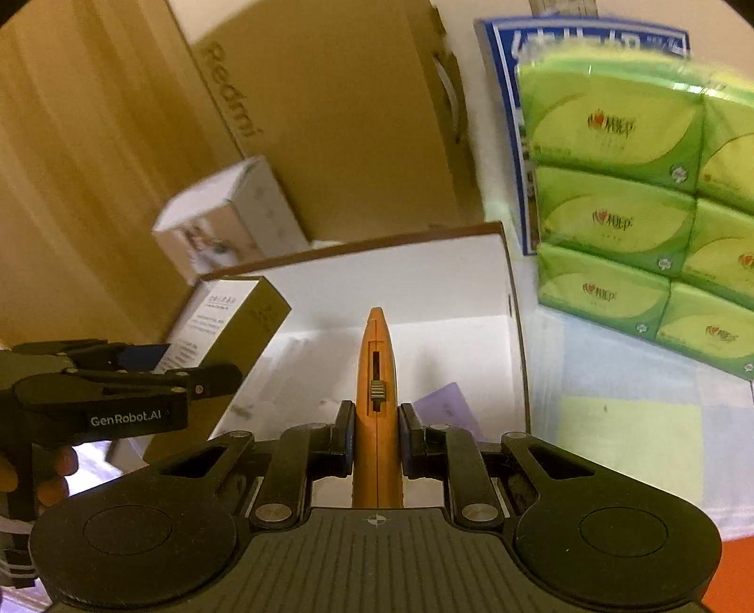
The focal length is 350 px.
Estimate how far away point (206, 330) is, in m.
0.212
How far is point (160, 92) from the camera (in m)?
0.377
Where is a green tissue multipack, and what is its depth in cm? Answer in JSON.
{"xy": [629, 222], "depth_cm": 20.7}
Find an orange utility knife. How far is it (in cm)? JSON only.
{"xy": [378, 479], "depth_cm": 10.2}
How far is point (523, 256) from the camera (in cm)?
39.8
